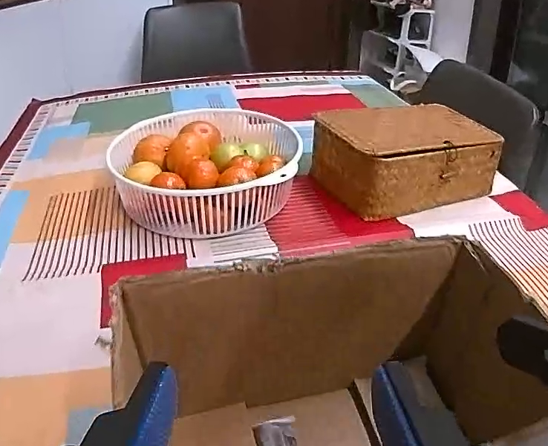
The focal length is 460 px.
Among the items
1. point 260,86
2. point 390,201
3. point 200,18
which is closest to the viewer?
point 390,201

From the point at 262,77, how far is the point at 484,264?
36.35 inches

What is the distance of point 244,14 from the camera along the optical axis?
220.0 cm

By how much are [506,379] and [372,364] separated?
11.1cm

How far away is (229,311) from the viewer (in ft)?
0.88

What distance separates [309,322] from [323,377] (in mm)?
67

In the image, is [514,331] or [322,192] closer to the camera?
[514,331]

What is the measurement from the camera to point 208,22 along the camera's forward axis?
153.5 centimetres

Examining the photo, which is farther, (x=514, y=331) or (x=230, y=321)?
(x=230, y=321)

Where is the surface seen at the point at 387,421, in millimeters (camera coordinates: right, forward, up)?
(26, 96, -45)

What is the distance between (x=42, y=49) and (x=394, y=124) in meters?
1.61

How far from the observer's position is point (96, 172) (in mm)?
670

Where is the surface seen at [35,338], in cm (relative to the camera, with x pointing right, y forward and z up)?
(-23.1, 38.8, -10.8)

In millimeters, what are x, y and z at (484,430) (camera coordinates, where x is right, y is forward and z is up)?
(149, 274, -143)

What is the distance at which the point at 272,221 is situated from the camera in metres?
0.56

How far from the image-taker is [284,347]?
0.975 feet

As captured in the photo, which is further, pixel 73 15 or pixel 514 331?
pixel 73 15

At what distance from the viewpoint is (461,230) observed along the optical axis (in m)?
0.54

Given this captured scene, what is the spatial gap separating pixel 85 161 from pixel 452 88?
29.17 inches

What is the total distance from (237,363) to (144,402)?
0.698 feet

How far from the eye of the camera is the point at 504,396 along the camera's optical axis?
0.25m

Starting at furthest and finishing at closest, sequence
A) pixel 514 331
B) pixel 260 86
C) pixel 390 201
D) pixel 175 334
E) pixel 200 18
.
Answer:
pixel 200 18, pixel 260 86, pixel 390 201, pixel 175 334, pixel 514 331

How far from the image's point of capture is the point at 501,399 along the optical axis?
25.7 cm
